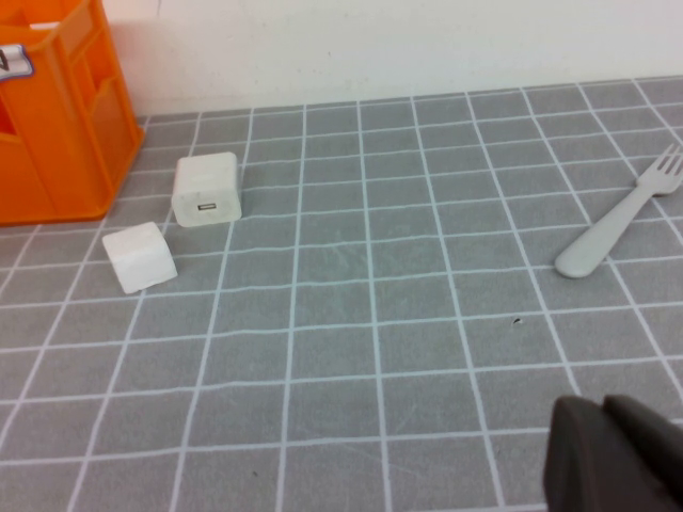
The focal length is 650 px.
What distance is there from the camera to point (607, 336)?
1.215 feet

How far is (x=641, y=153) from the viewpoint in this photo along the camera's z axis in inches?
20.69

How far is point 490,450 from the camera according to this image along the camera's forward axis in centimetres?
31.6

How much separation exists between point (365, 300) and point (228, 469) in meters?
0.140

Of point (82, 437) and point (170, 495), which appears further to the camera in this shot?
point (82, 437)

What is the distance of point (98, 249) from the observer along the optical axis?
471 mm

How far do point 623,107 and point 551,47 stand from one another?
0.089m

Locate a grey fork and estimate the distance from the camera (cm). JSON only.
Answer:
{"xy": [620, 218], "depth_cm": 44.6}

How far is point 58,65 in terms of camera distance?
432 mm

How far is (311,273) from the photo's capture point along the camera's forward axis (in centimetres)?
43.2

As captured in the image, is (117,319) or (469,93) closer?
(117,319)

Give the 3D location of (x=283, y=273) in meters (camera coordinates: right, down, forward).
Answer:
(-0.038, 0.002, 0.434)

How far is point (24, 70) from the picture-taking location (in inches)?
16.36

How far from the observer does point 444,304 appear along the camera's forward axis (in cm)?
39.9

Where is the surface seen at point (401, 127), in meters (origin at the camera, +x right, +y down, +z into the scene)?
(0.057, -0.130, 0.590)

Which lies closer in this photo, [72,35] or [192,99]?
[72,35]

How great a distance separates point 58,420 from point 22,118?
0.214 meters

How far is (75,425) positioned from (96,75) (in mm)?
306
